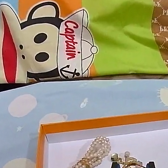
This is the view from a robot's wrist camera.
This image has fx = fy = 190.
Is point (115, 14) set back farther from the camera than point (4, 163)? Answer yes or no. yes
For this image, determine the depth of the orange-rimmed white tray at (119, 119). roughly 20.8 cm
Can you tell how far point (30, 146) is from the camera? roughly 21.7 cm
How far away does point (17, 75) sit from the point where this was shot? roughly 36.8 cm
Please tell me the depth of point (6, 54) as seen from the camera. roughly 36.1 cm
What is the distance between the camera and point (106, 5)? roughly 36.7 cm
